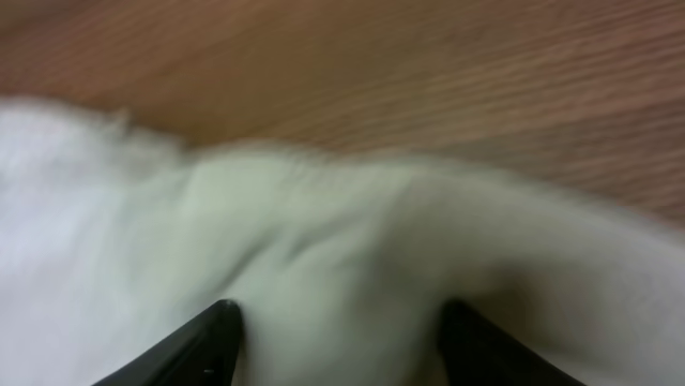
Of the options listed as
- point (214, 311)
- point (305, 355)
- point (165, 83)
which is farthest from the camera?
point (165, 83)

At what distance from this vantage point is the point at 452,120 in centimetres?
11.8

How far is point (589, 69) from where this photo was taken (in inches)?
4.37

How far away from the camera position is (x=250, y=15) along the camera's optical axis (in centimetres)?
16.0

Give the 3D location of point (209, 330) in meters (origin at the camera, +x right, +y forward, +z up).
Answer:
(-0.028, 0.075, -0.030)

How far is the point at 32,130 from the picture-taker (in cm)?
17.7

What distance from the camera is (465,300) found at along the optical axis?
0.10 meters

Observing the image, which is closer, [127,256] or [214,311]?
[214,311]

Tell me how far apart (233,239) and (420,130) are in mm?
75

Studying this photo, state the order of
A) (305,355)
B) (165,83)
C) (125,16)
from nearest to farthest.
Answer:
1. (305,355)
2. (165,83)
3. (125,16)

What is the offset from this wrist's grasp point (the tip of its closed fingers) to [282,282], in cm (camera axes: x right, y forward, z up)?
(-1.8, 1.6, 0.6)

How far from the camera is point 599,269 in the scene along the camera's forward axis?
9.4 cm

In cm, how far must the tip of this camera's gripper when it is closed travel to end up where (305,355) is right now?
2.0

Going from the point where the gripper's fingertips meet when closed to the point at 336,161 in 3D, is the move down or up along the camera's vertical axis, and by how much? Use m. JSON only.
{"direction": "up", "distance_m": 0.046}

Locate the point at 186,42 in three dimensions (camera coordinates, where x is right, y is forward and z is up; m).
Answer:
(-0.073, 0.166, 0.072)

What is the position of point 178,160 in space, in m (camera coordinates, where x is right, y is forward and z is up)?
(-0.068, 0.145, 0.013)

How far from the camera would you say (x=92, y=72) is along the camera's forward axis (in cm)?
17.8

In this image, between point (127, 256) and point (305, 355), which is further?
point (127, 256)

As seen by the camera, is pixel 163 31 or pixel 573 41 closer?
pixel 573 41

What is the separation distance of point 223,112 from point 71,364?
111 millimetres

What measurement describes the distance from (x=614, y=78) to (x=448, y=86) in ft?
0.16

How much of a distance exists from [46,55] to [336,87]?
0.18 meters

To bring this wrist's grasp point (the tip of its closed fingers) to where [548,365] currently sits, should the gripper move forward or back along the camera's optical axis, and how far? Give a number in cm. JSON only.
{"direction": "back", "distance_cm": 3.5}

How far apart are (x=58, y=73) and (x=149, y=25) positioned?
0.06 m

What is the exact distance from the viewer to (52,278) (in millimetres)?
142

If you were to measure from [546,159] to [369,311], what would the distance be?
0.07 m

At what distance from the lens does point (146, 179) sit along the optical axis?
147mm
